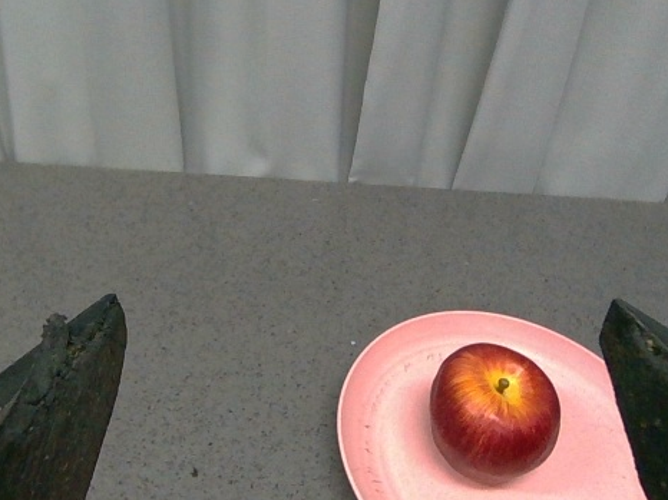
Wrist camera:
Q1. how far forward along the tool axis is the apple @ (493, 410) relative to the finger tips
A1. 15.5 cm

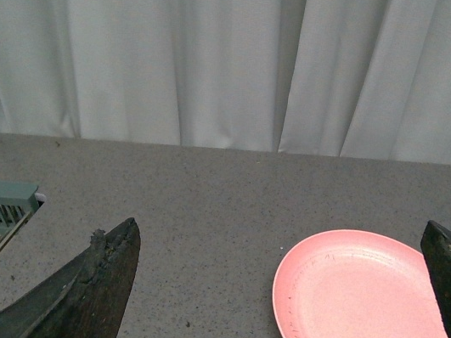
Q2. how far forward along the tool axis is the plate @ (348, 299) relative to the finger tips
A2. 19.1 cm

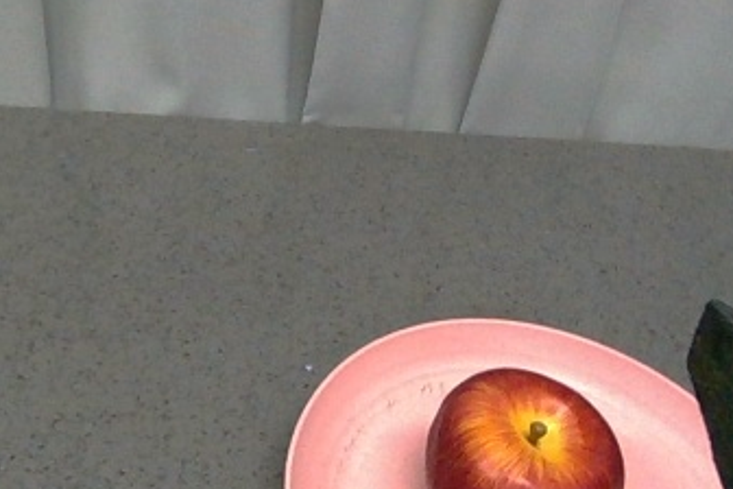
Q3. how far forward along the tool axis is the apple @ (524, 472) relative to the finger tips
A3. 15.3 cm

